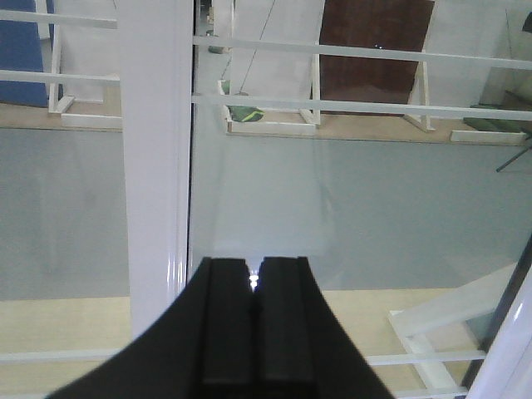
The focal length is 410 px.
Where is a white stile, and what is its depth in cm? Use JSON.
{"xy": [159, 165], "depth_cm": 50.5}
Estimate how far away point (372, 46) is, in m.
0.49
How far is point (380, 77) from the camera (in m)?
0.51
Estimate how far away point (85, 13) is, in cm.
43.9
